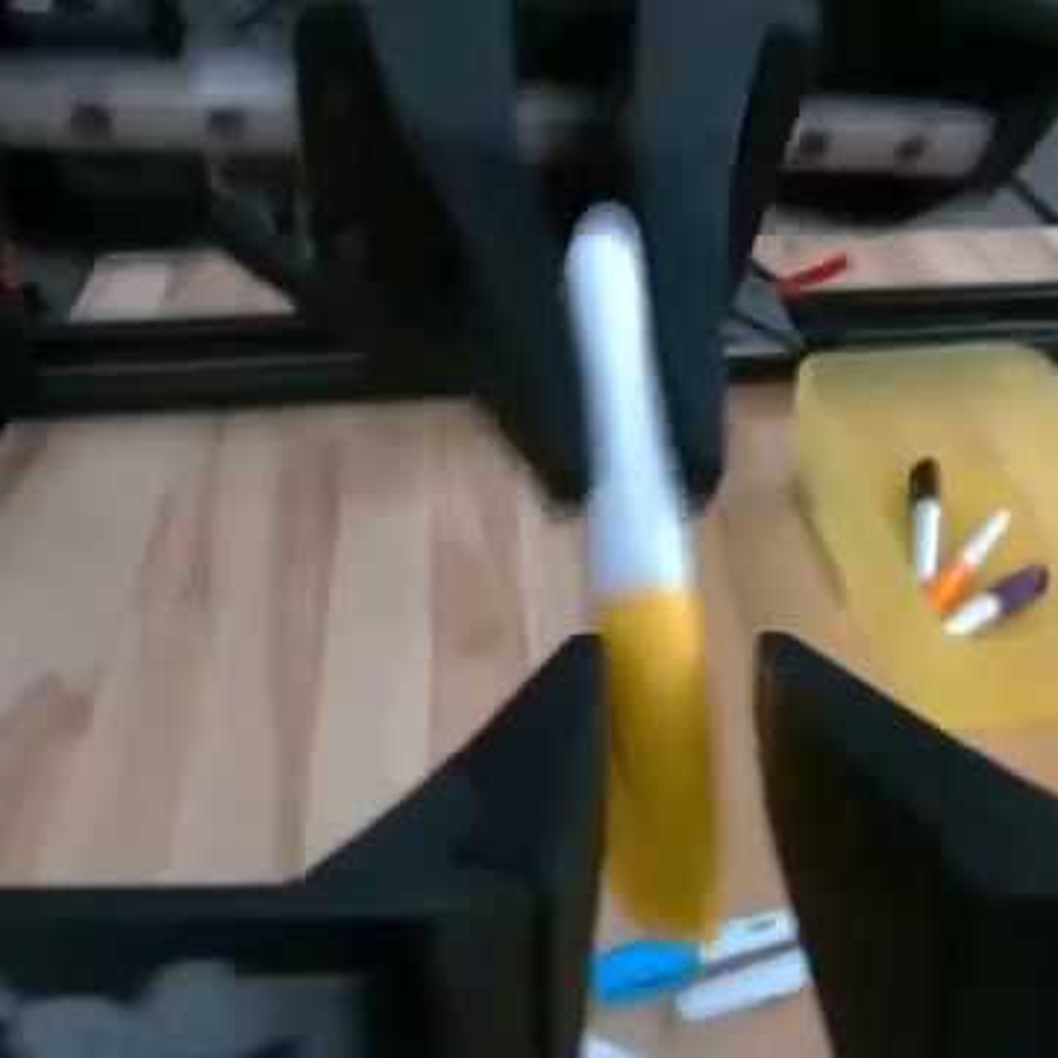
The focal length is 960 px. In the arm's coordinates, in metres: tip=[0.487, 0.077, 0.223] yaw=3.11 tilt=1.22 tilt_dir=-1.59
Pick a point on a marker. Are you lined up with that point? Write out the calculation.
Marker: pixel (1018, 589)
Spot straight below the gripper: (695, 687)
Gap right in the image ~ 0.172 m
Gap up in the image ~ 0.242 m
Image right, in the arm's axes = (cos(yaw), sin(yaw)) = (cos(3.11), sin(3.11)) = (-1.000, 0.032)
Image up, in the arm's axes = (-sin(yaw), cos(yaw)) = (-0.032, -1.000)
Move = gap right * image right + gap up * image up = 0.172 * (-1.000, 0.032) + 0.242 * (-0.032, -1.000) = (-0.180, -0.236) m
Target = tip + move = (0.487, 0.077) + (-0.180, -0.236) = (0.307, -0.159) m
Distance to move = sqrt((-0.180)**2 + (-0.236)**2) = 0.297 m
Lined up (within 0.02 m)? 0.297 >= 0.02, so no
